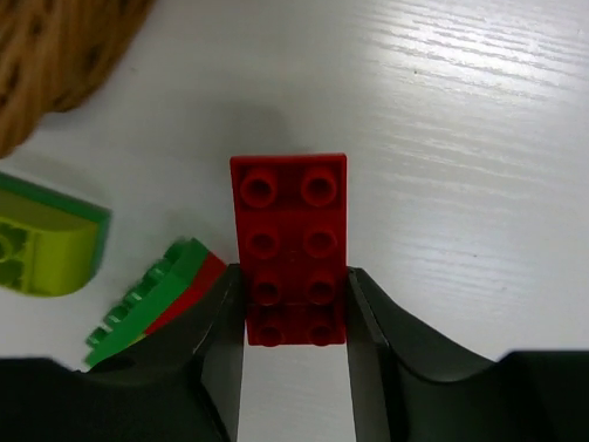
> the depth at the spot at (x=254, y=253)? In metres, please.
0.135 m
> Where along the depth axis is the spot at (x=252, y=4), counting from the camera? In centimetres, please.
16.6 cm
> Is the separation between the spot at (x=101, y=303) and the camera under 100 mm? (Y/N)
N
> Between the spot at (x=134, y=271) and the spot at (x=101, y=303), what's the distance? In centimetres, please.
2.6 cm
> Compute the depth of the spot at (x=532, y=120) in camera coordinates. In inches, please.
6.8 in
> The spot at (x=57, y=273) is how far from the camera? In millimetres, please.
185 mm
